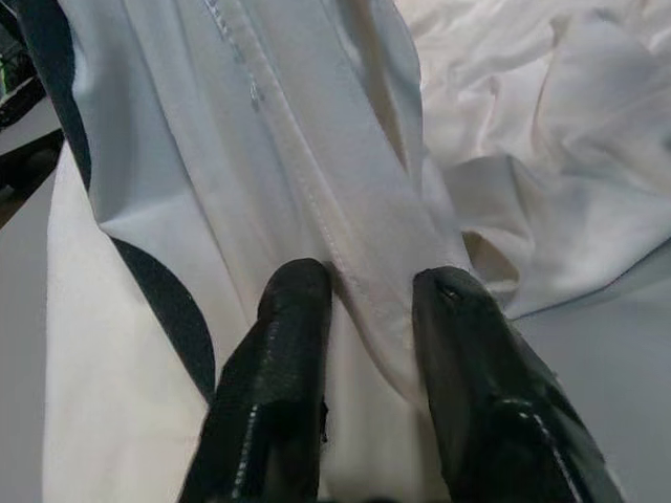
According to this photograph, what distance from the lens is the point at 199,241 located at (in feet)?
0.416

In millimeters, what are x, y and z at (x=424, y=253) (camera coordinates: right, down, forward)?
(20, -1, 98)

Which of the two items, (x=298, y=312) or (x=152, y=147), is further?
(x=152, y=147)

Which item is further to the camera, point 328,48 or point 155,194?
point 155,194

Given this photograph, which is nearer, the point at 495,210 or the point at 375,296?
the point at 375,296

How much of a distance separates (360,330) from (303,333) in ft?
0.112

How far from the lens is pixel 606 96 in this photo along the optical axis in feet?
0.562

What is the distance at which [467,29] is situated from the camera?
0.260 metres

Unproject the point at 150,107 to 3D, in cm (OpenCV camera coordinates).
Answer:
(-5.2, -4.2, 11.6)

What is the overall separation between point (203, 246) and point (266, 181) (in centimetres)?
3.5

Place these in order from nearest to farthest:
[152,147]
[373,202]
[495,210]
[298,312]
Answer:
[298,312], [373,202], [152,147], [495,210]

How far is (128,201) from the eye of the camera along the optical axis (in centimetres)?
12.3

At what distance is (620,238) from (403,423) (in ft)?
0.312

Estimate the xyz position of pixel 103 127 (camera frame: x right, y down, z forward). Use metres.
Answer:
(-0.064, -0.036, 0.115)

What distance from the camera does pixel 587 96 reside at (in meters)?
0.176

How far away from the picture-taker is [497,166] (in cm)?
17.2

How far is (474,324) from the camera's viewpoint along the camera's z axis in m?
0.071

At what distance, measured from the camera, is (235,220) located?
4.49 inches

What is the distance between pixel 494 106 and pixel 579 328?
0.391 ft

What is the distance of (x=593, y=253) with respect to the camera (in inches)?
5.38

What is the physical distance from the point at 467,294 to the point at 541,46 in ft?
0.623

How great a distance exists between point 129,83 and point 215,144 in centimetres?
3.0

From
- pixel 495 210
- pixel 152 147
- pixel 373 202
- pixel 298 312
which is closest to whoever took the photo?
pixel 298 312
